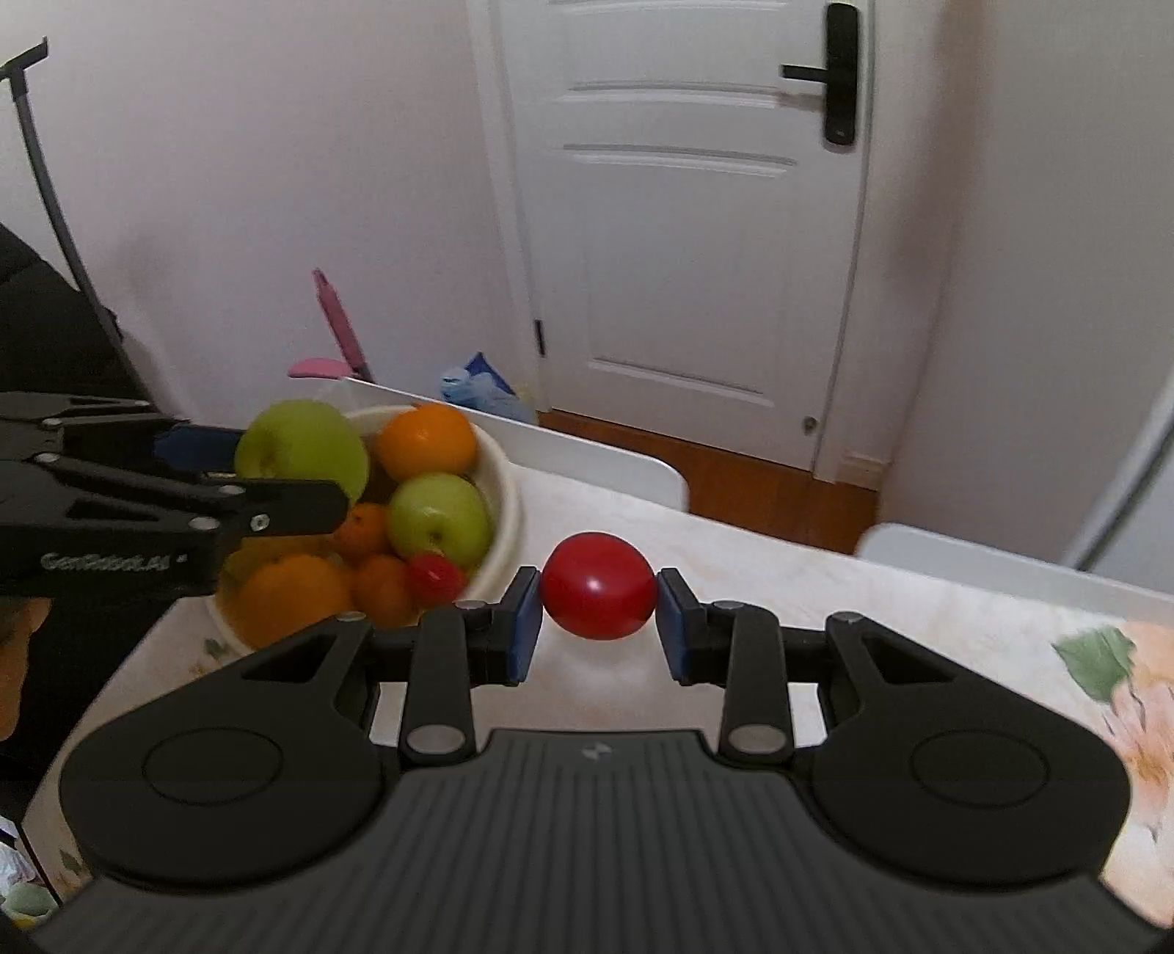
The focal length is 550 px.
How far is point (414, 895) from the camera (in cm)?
3.3
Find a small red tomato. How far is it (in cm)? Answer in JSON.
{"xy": [596, 591], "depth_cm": 12.8}
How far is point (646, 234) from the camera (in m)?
1.125
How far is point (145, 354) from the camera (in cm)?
56.5
